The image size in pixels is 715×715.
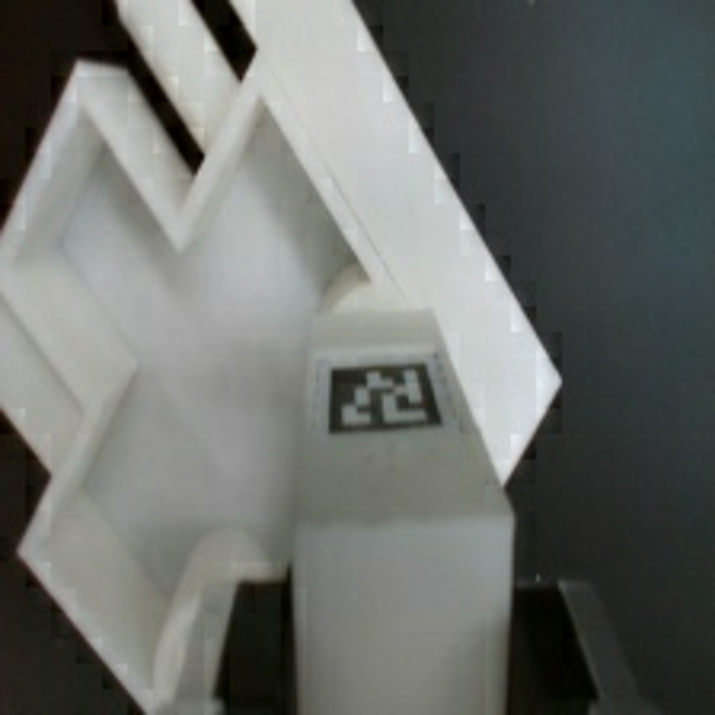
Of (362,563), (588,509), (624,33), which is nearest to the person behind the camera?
(362,563)

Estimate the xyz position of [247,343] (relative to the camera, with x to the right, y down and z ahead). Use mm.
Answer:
(-37, -2, 161)

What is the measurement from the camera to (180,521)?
0.168m

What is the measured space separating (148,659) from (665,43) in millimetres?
190

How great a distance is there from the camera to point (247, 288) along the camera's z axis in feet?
0.519

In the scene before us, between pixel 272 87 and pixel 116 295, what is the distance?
68mm

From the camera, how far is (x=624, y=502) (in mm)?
175

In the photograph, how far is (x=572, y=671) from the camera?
7.1cm

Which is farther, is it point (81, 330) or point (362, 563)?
point (81, 330)

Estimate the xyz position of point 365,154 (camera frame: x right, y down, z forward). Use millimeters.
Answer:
(1, -28, 127)

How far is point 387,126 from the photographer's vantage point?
0.126 metres

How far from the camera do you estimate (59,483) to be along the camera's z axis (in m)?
0.140

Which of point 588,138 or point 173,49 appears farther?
point 588,138

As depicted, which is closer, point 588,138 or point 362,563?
point 362,563

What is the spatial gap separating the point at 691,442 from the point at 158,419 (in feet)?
0.587

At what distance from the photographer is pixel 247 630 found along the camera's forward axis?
0.241 feet

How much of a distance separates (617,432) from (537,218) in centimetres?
5.1

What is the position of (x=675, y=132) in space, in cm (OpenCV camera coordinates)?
(9.8, -3.9, 15.9)

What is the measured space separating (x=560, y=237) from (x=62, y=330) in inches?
5.81

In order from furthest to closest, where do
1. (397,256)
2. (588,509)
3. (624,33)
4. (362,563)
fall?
(588,509)
(624,33)
(397,256)
(362,563)

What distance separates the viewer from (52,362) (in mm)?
132

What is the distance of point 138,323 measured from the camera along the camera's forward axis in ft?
0.519

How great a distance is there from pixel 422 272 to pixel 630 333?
8.1 centimetres
